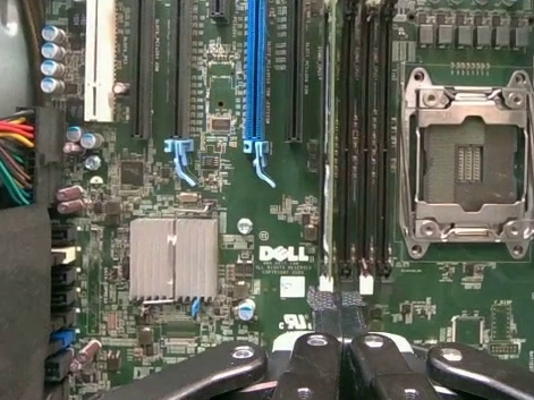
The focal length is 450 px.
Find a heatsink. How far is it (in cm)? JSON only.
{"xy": [175, 260], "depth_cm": 23.4}
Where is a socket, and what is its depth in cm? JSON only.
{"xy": [474, 156], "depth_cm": 24.2}
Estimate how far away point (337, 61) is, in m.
0.24
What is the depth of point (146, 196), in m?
0.24
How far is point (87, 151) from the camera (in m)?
0.24
